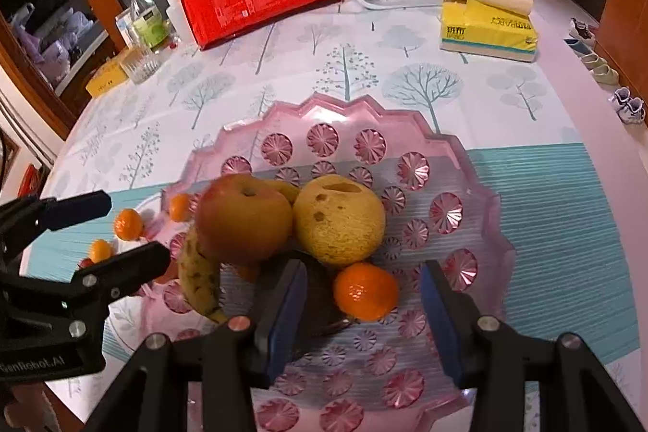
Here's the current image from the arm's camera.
Query: Which would survive longer if the image were gradually cropped from the right: the banana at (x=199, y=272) or the yellow fruit at (x=338, y=216)?
Result: the banana
Query: If every pixel's x is replaced by image width minus x, does the banana then sit to the right or left of the yellow fruit at (x=338, y=216)?
Result: right
